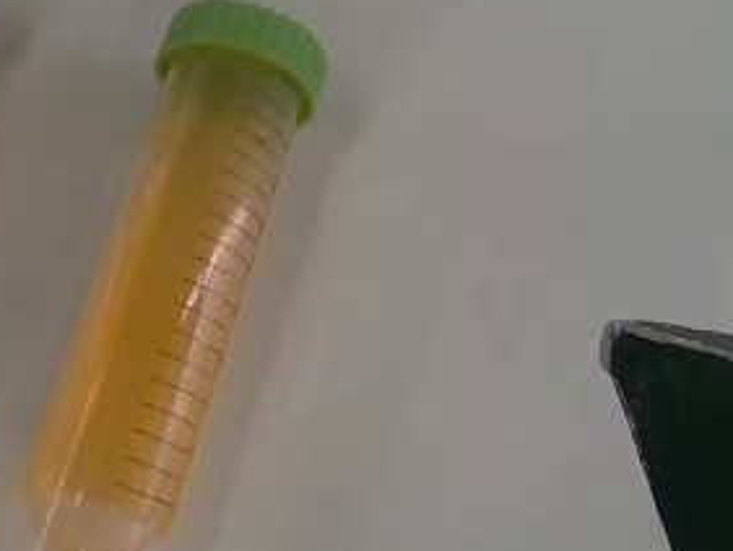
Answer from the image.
Query: does the yellow tube at pixel (178,289) exceed 30 centimetres in distance from the camera
Options: Yes | No
Result: No
Query: If I'm looking through this camera, how far away is the point at (217,333)?
Options: 18.5 centimetres | 10.4 centimetres
Result: 18.5 centimetres
Query: Could you figure out which of the point at (287,185) and the point at (674,539) is farther away?
Options: the point at (674,539) | the point at (287,185)
Result: the point at (287,185)
